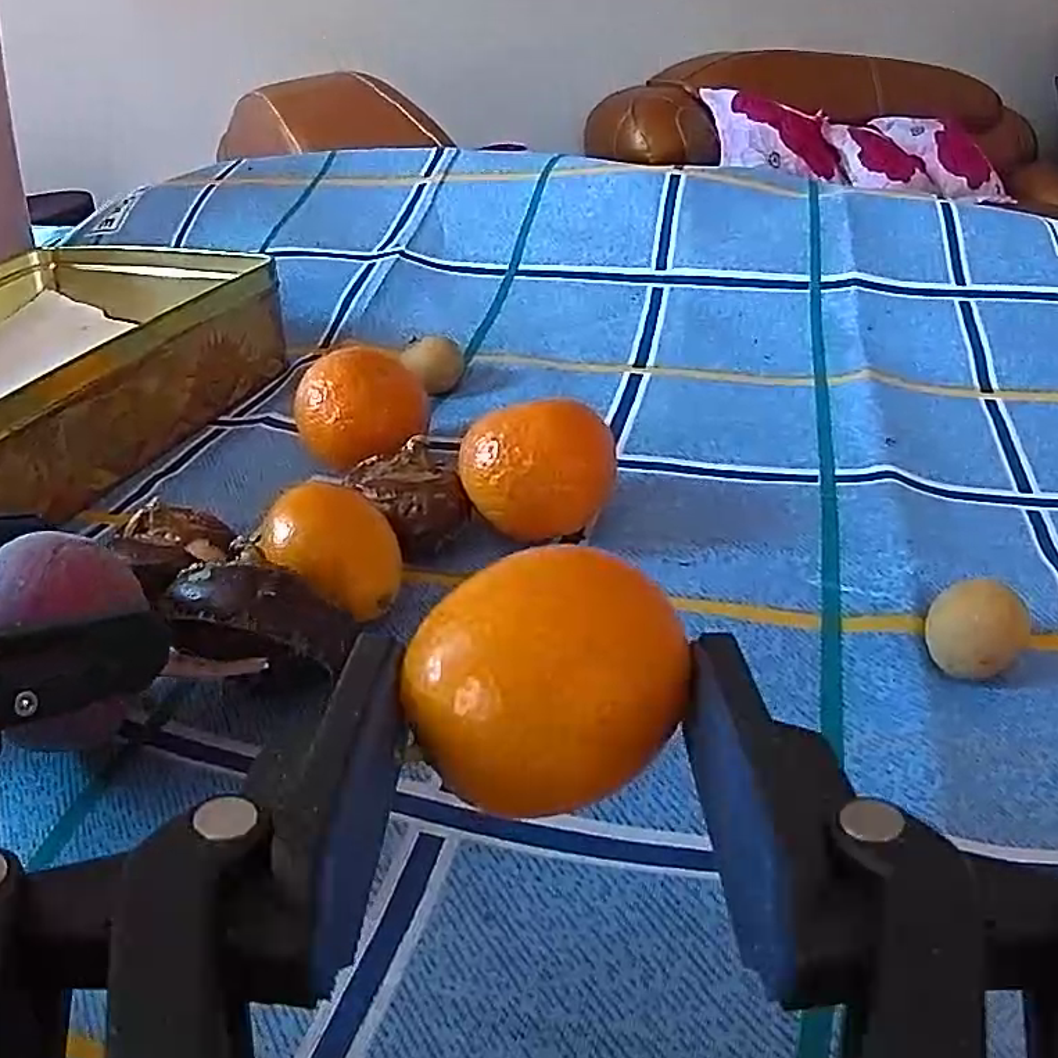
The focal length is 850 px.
1. From the viewpoint of someone facing the lens, which side is the purple fruit at column 40, row 573 on when compared to the orange at column 548, row 680, left or right?
Options: right | left
right
2. With left and right reversed by mistake, which of the purple fruit at column 40, row 573 or the orange at column 548, row 680 would be picked as 'the one on the right'?
Options: the purple fruit | the orange
the purple fruit
3. If the gripper always grabs whichever remaining object is closest to the camera, would it grab the orange at column 548, row 680 later than the small pale round fruit at column 981, row 623?
Options: no | yes
no
